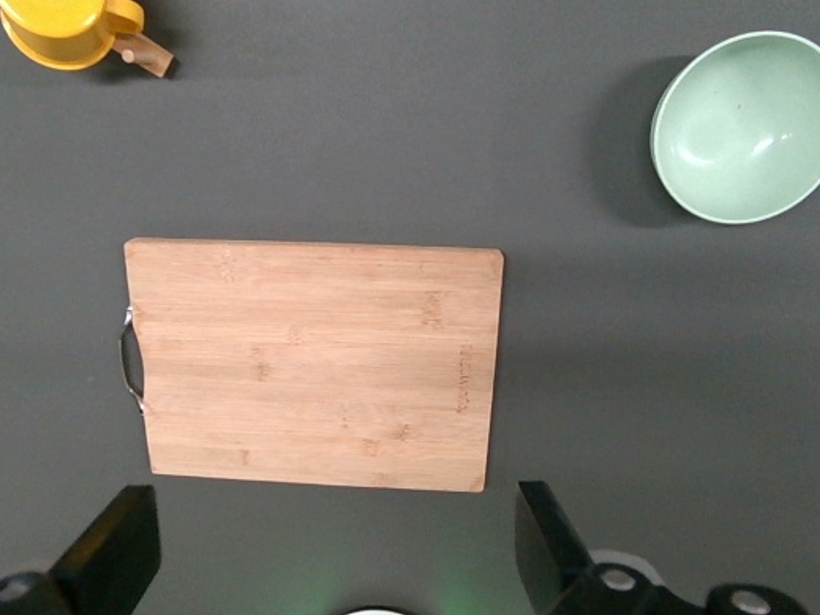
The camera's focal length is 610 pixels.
Which object, the board seen at (304, 362) or the green bowl seen at (754, 117), has the smaller real-world dimensions? the green bowl
Is the board seen at (304, 362) down or up from the green bowl seen at (754, 117) as it appears in the image? down
In image coordinates, is the board seen at (304, 362) located right or left of the green bowl seen at (754, 117)? left
